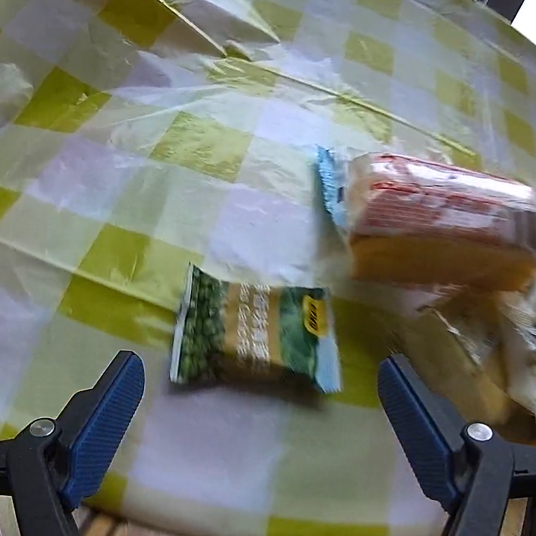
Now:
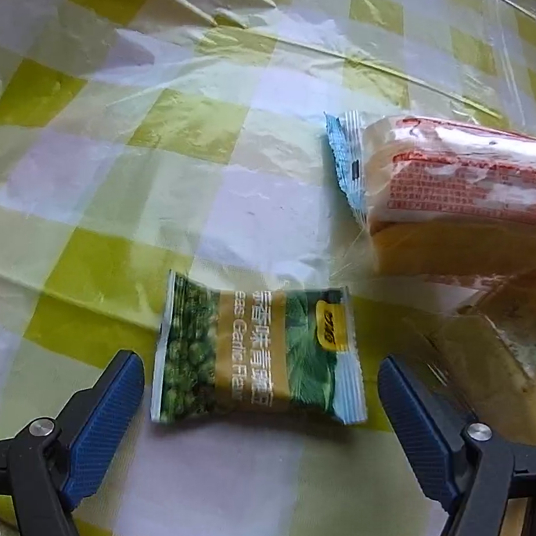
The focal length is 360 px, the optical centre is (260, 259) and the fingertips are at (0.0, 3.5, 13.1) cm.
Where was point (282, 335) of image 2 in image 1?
[276, 319]
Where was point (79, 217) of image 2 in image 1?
[107, 215]
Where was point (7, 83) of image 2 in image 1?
[37, 88]
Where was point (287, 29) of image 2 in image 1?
[288, 65]
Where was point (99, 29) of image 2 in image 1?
[123, 49]
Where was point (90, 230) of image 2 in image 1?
[118, 226]
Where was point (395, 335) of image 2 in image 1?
[367, 327]
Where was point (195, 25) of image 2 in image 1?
[207, 54]
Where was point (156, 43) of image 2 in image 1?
[172, 67]
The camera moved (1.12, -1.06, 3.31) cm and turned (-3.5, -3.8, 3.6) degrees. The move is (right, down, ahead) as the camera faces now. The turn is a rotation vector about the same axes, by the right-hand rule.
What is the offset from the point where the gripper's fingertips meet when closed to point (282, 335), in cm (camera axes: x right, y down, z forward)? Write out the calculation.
Match in image 1: (276, 319)
Lens distortion: small
Corrected for the turn = (276, 319) rotated by (3.5, 3.8, -3.6) degrees = (303, 295)
Disparity in y = 295 - 335 = -40 px
Pixels from centre = 295 - 259 = 36 px
Depth = (focal length × move down - pixels from centre × move ahead) / disparity = (360 × (-1.06) - 36 × 3.31) / (-40) = (-381.6 - 119.16) / (-40) = -500.76 / (-40) = 12.5 cm
Right of the camera = (x - centre x) × depth / focal length = (282 - 260) × 12.5 / 360 = 0.8 cm
Down from the camera = (y - centre y) × depth / focal length = (335 - 259) × 12.5 / 360 = 2.6 cm
Offset = (right, down, depth) - fingertips = (0.8, 2.6, 12.5) - (0.0, 3.5, 13.1) = (0.8, -0.9, -0.6) cm
Between the fingers? yes
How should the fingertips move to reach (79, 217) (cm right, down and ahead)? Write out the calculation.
Match in image 1: (107, 215)
Lens distortion: too large to triangulate
Estimated depth ≈ 14.7 cm
Right of the camera ≈ -8.2 cm
Down from the camera ≈ -1.9 cm
Offset = (right, down, depth) - fingertips = (-8.2, -1.9, 14.7) - (0.0, 3.5, 13.1) = (-8.2, -5.4, 1.6) cm
Between the fingers? no
